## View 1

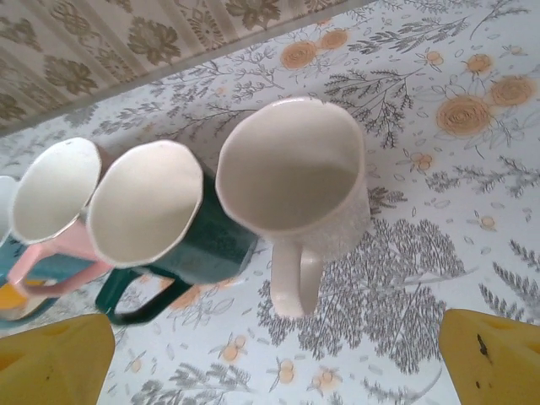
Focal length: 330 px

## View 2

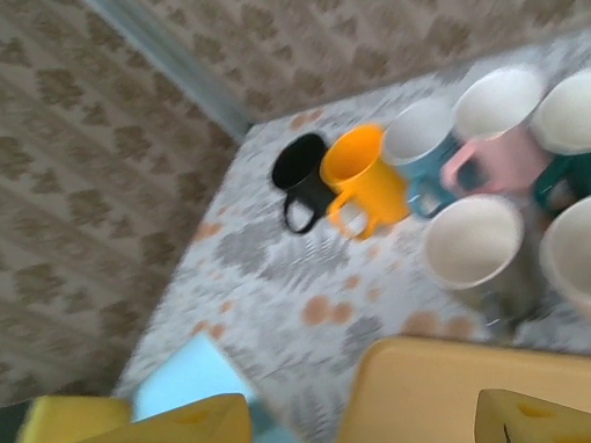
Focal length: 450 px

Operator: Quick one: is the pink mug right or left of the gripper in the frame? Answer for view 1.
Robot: Left
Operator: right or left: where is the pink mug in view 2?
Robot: Right
